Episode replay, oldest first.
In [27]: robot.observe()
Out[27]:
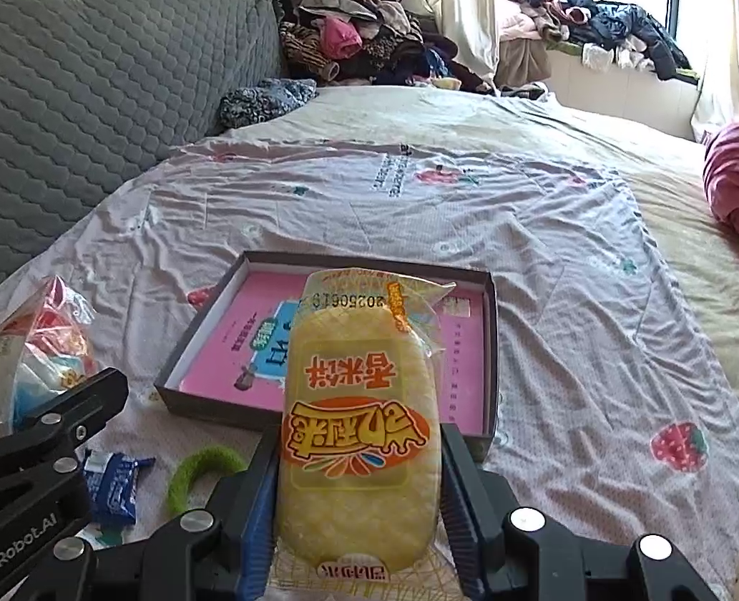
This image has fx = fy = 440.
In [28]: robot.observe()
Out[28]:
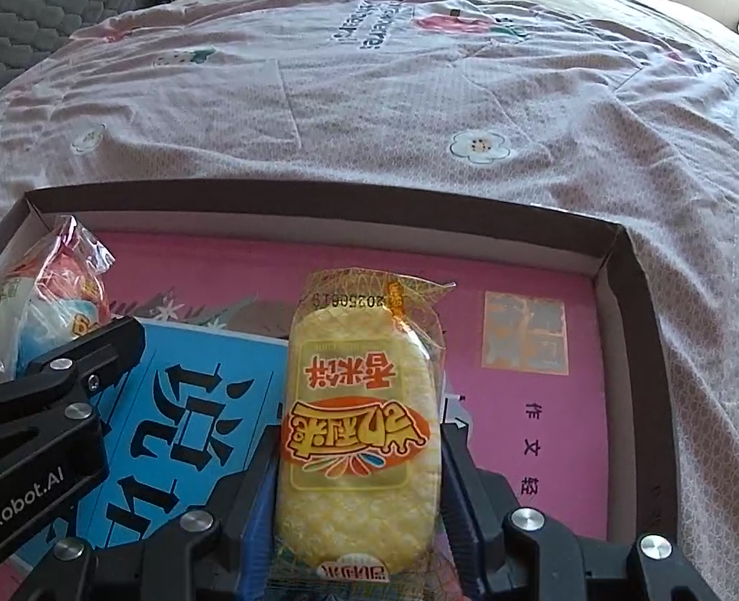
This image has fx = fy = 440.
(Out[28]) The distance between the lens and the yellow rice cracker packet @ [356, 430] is 9.4 centimeters.
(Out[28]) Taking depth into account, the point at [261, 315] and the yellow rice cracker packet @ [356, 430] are 8.0 centimeters apart.
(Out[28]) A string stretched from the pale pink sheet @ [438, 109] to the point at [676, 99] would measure 23.7 centimeters.
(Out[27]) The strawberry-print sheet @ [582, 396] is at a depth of 36.6 centimeters.
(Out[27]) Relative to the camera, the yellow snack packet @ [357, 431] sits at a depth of 9.6 centimeters.
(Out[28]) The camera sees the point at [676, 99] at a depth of 28.2 centimeters.
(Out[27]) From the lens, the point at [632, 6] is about 181.7 centimeters away.
